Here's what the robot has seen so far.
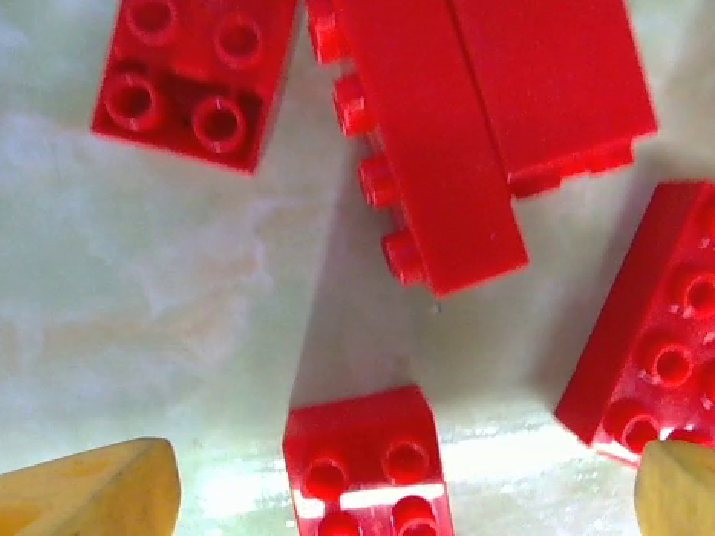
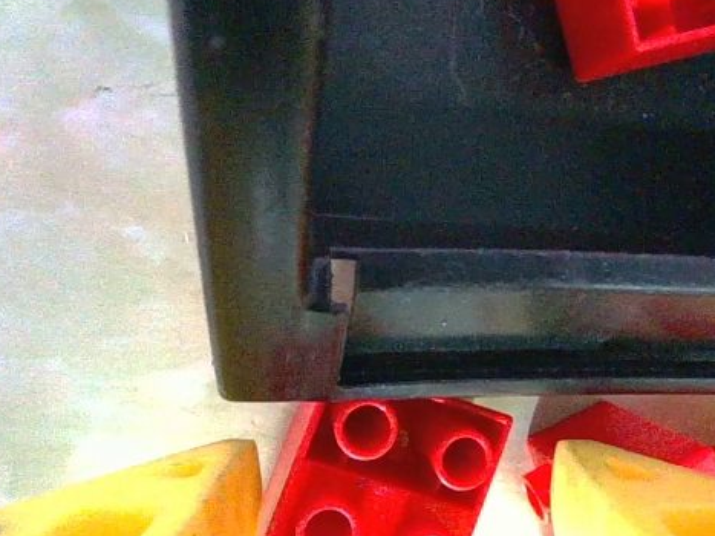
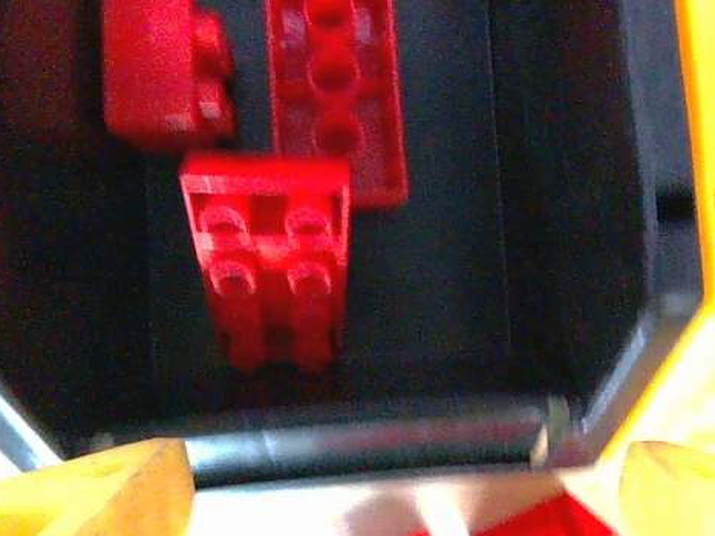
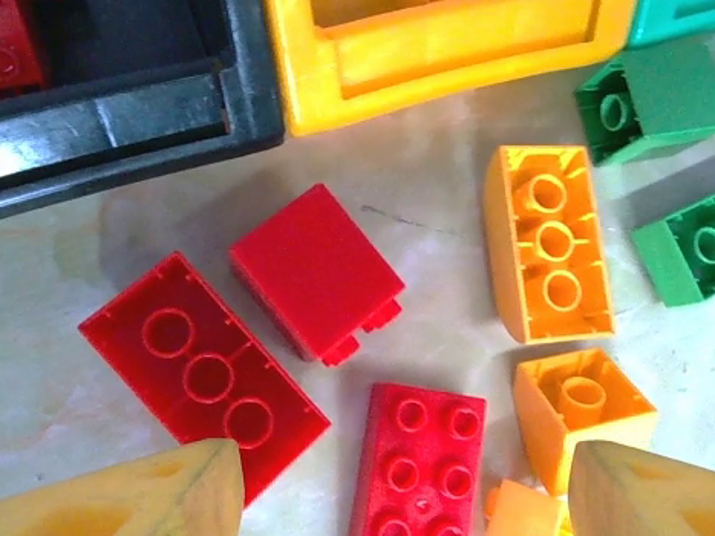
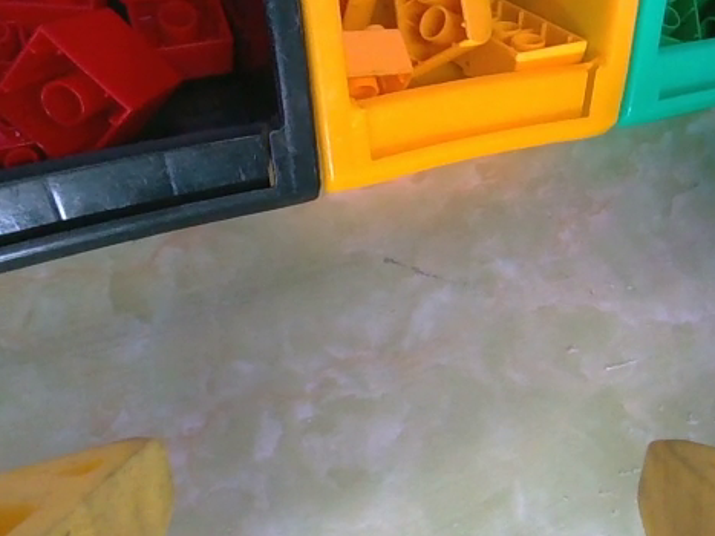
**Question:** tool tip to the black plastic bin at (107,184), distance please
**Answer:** 12.1 cm.

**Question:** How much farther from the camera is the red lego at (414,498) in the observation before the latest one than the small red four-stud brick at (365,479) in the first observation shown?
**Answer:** 4.6 cm.

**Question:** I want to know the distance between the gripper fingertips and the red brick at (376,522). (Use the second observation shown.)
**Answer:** 1.4 cm.

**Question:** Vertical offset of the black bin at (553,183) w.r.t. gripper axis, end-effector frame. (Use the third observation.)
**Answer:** Up 1.9 cm.

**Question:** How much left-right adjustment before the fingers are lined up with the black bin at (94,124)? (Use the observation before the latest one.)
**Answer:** Left 7.8 cm.

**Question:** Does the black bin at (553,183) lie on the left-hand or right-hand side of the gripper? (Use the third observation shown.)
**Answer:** Right.

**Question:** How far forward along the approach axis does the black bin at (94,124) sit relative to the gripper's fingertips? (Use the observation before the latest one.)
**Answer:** 7.3 cm.

